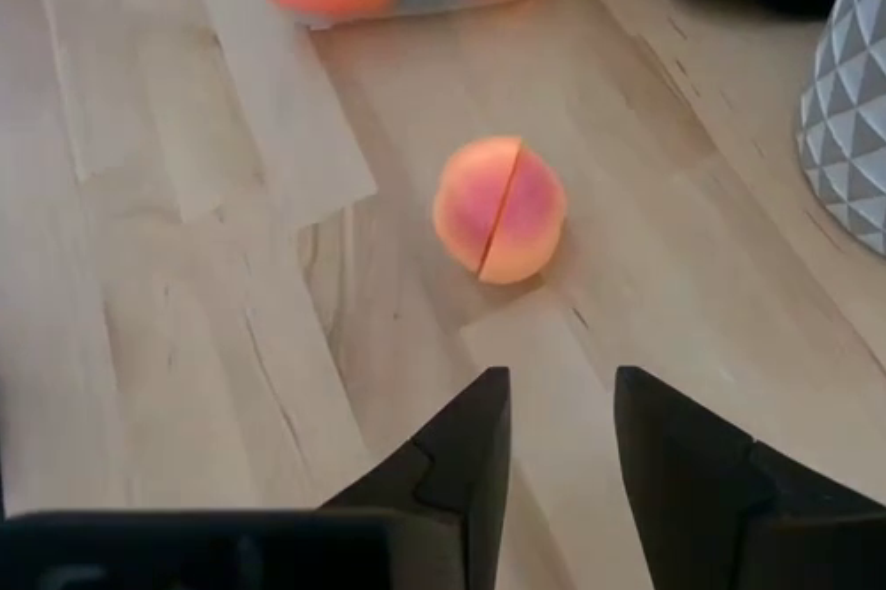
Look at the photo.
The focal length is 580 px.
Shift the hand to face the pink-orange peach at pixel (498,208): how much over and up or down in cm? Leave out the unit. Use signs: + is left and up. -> (+1.8, +1.2)
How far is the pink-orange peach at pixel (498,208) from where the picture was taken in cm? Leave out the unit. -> 20.2
